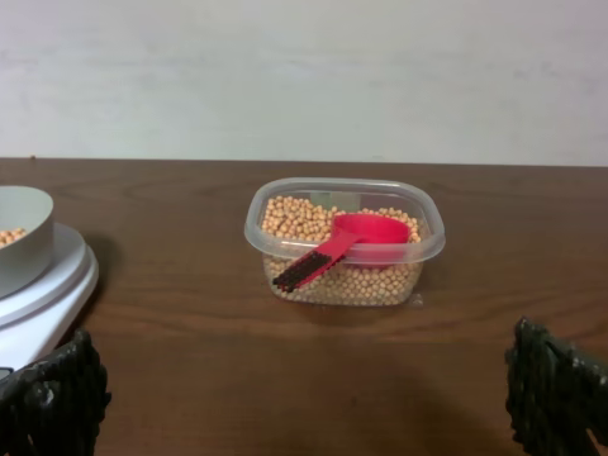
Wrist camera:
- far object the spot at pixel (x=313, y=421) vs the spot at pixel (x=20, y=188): The spot at pixel (x=20, y=188).
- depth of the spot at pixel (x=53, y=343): 29.0 centimeters.
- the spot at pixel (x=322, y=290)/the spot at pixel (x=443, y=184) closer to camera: The spot at pixel (x=322, y=290).
